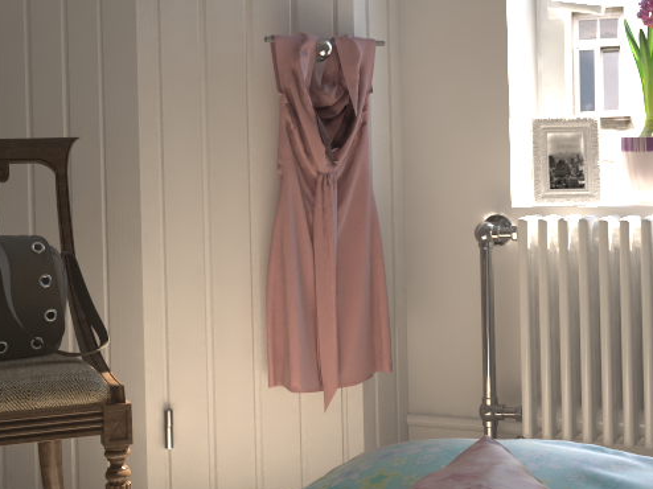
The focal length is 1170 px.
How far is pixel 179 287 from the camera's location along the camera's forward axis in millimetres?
2648

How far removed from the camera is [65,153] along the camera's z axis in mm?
2463

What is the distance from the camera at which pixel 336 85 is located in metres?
2.69

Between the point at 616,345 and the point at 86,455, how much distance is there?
1247 millimetres

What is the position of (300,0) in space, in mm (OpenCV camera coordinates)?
(-60, -568, 2686)

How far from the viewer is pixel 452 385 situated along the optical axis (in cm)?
301

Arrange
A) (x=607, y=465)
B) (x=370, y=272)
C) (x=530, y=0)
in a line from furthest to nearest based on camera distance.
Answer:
1. (x=530, y=0)
2. (x=370, y=272)
3. (x=607, y=465)

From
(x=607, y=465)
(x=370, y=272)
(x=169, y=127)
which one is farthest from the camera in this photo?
(x=370, y=272)

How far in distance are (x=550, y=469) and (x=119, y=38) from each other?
1.96 m

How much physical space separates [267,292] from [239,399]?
0.26 metres

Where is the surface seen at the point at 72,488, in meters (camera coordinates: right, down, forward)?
(-0.58, 0.56, 2.75)

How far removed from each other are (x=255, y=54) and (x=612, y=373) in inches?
43.1

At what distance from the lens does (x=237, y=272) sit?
2.69 metres

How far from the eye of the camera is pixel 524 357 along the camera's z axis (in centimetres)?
275

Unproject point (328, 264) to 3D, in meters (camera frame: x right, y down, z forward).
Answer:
(0.00, 0.05, 2.69)

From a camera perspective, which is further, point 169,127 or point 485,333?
point 485,333

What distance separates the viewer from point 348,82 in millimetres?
2694

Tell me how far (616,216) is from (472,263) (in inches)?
15.9

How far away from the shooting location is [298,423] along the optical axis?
9.07 feet

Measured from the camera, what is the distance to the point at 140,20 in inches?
101

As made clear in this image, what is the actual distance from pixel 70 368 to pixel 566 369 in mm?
1176

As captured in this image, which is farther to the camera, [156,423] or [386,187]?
[386,187]

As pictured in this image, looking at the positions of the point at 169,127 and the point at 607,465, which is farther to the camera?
the point at 169,127
